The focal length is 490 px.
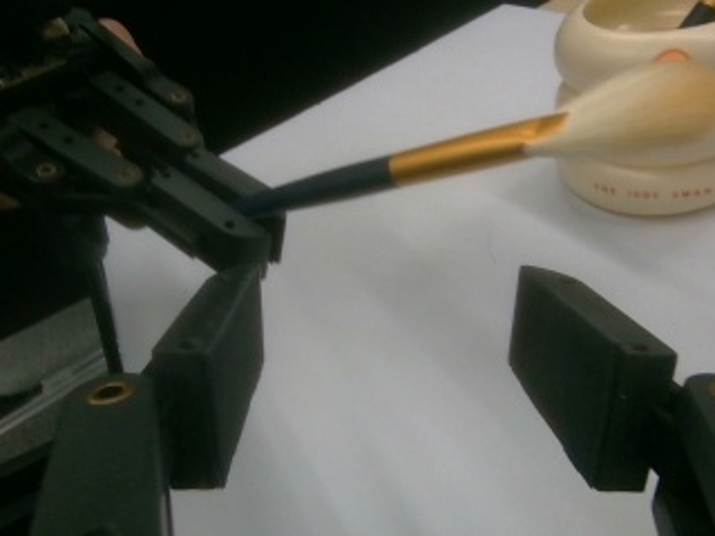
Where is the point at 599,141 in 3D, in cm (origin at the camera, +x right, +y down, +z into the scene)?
(3.9, -2.1, 8.0)

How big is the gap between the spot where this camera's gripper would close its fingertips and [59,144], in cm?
11.1

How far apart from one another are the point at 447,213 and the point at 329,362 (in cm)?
12.8

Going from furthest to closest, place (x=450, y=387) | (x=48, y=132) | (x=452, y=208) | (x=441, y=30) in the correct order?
(x=441, y=30) → (x=452, y=208) → (x=450, y=387) → (x=48, y=132)

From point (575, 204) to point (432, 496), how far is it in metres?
0.190

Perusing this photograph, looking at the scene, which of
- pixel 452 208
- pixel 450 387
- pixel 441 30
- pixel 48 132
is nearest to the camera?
pixel 48 132

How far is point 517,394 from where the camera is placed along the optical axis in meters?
0.219

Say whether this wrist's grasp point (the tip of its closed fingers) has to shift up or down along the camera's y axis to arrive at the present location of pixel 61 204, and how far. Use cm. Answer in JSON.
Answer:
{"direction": "up", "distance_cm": 2.5}

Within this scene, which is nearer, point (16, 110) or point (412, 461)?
point (16, 110)

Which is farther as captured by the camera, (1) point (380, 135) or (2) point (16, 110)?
(1) point (380, 135)

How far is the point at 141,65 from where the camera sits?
174 mm

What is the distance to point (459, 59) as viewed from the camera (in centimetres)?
47.5

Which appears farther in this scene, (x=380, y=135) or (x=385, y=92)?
(x=385, y=92)

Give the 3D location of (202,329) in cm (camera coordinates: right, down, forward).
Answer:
(-2.4, 0.9, 7.3)

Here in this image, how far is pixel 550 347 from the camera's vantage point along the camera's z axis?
8.9cm

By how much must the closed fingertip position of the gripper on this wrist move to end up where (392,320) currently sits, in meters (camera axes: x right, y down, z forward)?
(0.013, 0.022, 0.154)

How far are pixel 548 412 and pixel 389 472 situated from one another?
13.6 centimetres

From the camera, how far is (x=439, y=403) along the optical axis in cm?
22.6

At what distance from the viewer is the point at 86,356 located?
1297 millimetres

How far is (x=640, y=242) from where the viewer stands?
25.9 cm

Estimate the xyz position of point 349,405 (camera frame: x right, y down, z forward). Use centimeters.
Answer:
(-0.4, 6.7, 23.7)

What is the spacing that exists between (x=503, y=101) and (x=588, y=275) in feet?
0.651

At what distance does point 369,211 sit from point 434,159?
0.243m

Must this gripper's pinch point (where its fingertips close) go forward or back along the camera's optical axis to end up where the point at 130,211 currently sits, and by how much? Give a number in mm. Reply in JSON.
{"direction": "forward", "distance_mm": 35}

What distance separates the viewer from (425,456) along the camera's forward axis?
209mm

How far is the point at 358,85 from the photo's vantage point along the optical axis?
494 mm

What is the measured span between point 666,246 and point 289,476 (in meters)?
0.220
